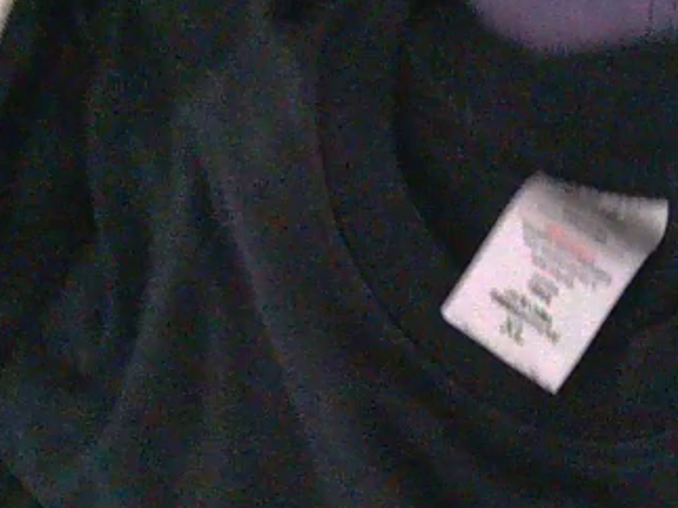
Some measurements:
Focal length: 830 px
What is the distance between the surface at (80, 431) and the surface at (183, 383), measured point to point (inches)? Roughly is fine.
Straight line: 2 in.
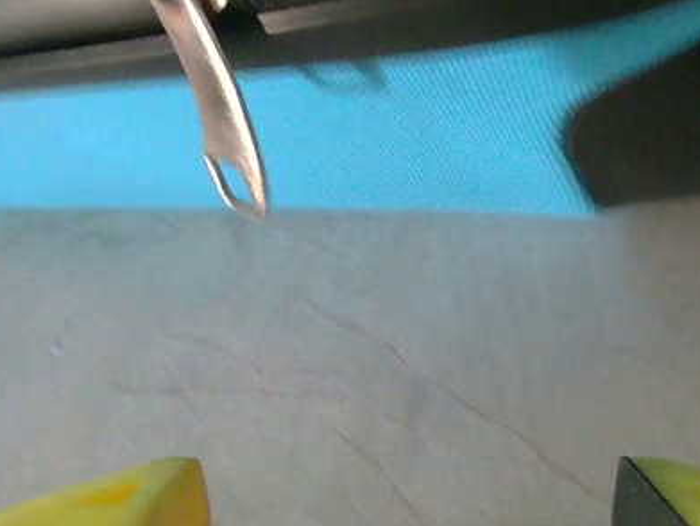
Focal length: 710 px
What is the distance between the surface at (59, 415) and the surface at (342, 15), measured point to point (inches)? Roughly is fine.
Straight line: 7 in.
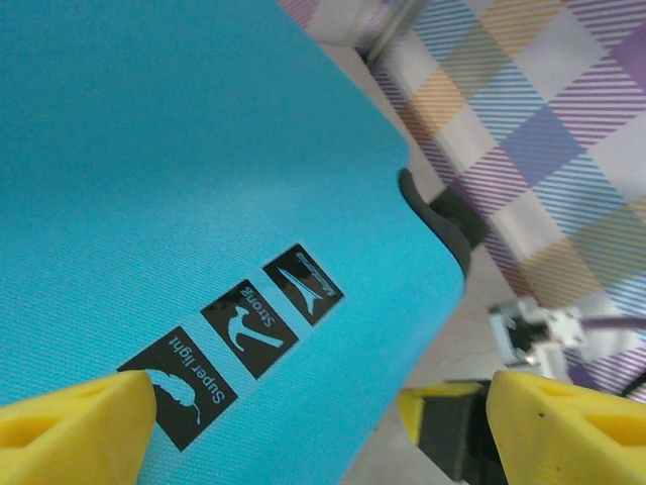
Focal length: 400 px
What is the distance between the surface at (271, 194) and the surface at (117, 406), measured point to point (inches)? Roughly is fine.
Straight line: 4 in.
